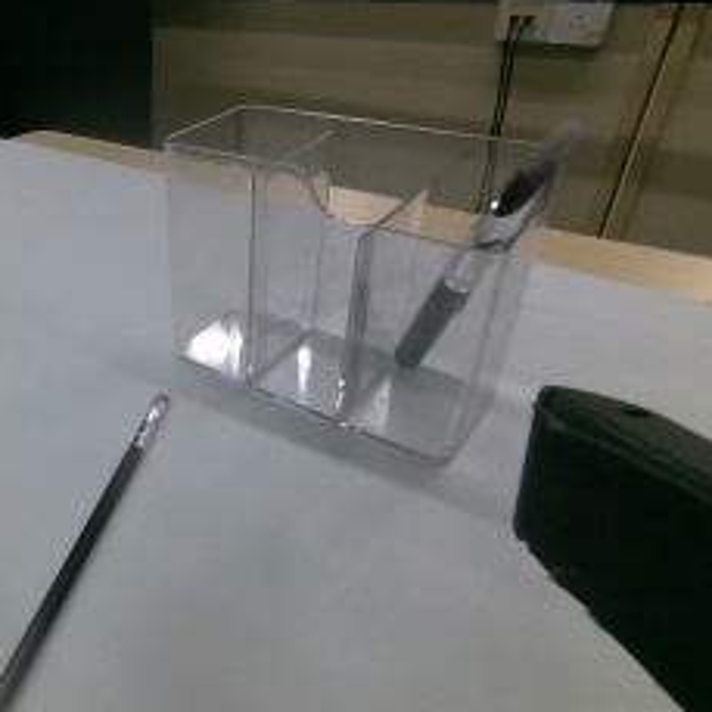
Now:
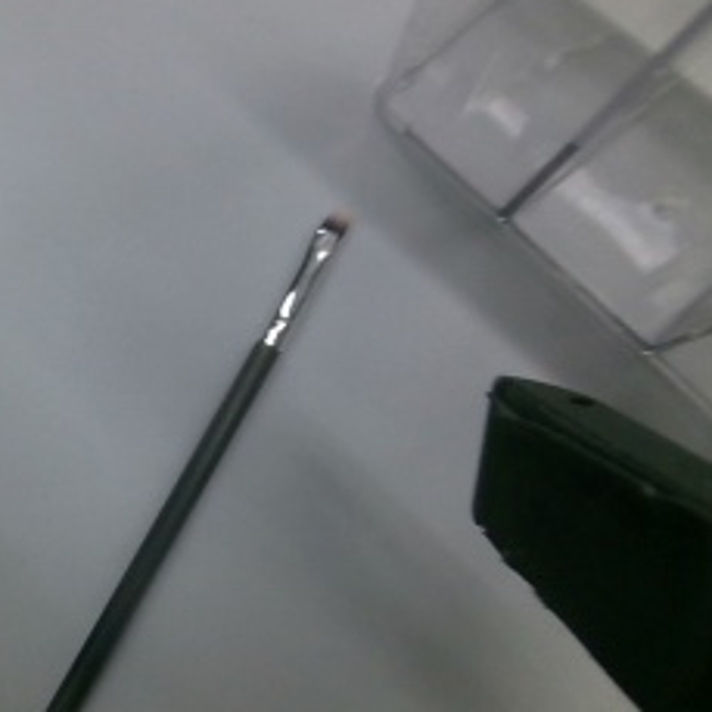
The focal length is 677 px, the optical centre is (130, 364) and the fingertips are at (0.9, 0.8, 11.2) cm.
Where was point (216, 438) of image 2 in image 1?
[113, 492]
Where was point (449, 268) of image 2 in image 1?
[230, 410]
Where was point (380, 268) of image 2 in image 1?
[194, 414]
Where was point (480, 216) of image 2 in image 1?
[239, 387]
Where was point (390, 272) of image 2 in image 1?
[199, 415]
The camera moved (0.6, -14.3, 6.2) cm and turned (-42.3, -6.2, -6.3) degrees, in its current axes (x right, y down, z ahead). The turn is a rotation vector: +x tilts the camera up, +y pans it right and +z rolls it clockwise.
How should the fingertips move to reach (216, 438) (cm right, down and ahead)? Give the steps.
Match in image 1: (113, 492)
Lens distortion: small
Corrected for the turn = (113, 492) rotated by (42.3, 6.2, 6.3) degrees = (209, -51)
Disparity in y = -51 - 438 = -489 px
Pixels from centre = -51 - 364 = -415 px
Depth = (focal length * move down - pixels from centre * move ahead) / disparity = (677 * (-14.3) - (-415) * 6.2) / (-489) = (-9681.1 - (-2573)) / (-489) = -7108.1 / (-489) = 14.5 cm
Right of the camera = (x - centre x) * depth / focal length = (216 - 130) * 14.5 / 677 = 1.8 cm
Down from the camera = (y - centre y) * depth / focal length = (438 - 364) * 14.5 / 677 = 1.6 cm
From the fingertips = (right, down, depth) - fingertips = (1.8, 1.6, 14.5) - (0.9, 0.8, 11.2) = (0.9, 0.8, 3.3) cm
If I closed now, would that point be between the fingertips? no
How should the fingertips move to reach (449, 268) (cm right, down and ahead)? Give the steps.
Match in image 1: (230, 410)
Lens distortion: small
Corrected for the turn = (230, 410) rotated by (42.3, 6.2, 6.3) degrees = (375, -157)
Disparity in y = -157 - 268 = -425 px
Pixels from centre = -157 - 364 = -521 px
Depth = (focal length * move down - pixels from centre * move ahead) / disparity = (677 * (-14.3) - (-521) * 6.2) / (-425) = (-9681.1 - (-3230.2)) / (-425) = -6450.9 / (-425) = 15.2 cm
Right of the camera = (x - centre x) * depth / focal length = (449 - 130) * 15.2 / 677 = 7.2 cm
Down from the camera = (y - centre y) * depth / focal length = (268 - 364) * 15.2 / 677 = -2.2 cm
From the fingertips = (right, down, depth) - fingertips = (7.2, -2.2, 15.2) - (0.9, 0.8, 11.2) = (6.3, -3.0, 4.0) cm
If I closed now, would that point be between the fingertips? no
